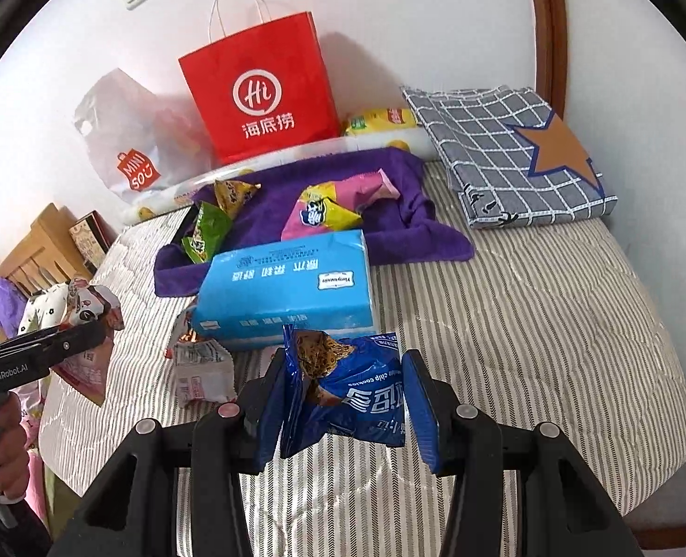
Prompt: Estimate depth: pixel (454, 167). (in centimetres) Round it.
Response: The range from the camera to pixel (454, 167) is 31cm.

Prompt: What distance separates the folded grey checked cloth @ (510, 148) from the camera in centimetres? Round it.
Response: In camera coordinates, the folded grey checked cloth @ (510, 148) has a depth of 35cm.

Prompt: How far is the blue cookie bag @ (352, 386) located from the blue tissue pack @ (286, 288) in centimetres? Round it.
Response: Measured point to point, the blue cookie bag @ (352, 386) and the blue tissue pack @ (286, 288) are 13cm apart.

Prompt: camera to the yellow packet @ (380, 120) distance pls
(in centimetres) Round it.
Response: The distance between the lens and the yellow packet @ (380, 120) is 46cm.

Prompt: the depth at the blue cookie bag @ (352, 386) in centimetres? Round it.
Response: Looking through the camera, the blue cookie bag @ (352, 386) is about 10cm away.

Prompt: What distance is the blue tissue pack @ (286, 288) from the camera at in centimetres? Round it.
Response: In this image, the depth of the blue tissue pack @ (286, 288) is roughly 22cm.

Prompt: Depth-wise, pixel (412, 250) or pixel (487, 322): which comes first?
Response: Comparing pixel (412, 250) and pixel (487, 322), the smaller distance from the camera belongs to pixel (487, 322).

Prompt: So how far away from us is pixel (309, 423) in this picture in centimetres? Round it.
Response: The distance from the camera to pixel (309, 423) comes out to 10cm.

